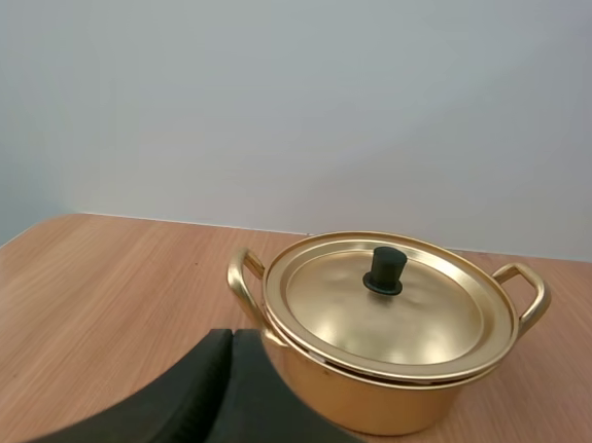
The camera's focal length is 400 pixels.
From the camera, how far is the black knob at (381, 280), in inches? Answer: I'd say 10.4 in.
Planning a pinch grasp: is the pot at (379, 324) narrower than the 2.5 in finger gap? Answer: no
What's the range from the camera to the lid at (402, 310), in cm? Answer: It's 25.2 cm away.
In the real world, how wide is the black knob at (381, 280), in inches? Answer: roughly 0.8 in
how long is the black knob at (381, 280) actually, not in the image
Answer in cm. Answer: Estimated 3.1 cm.
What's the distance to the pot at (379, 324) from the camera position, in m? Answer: It's roughly 0.242 m from the lens.
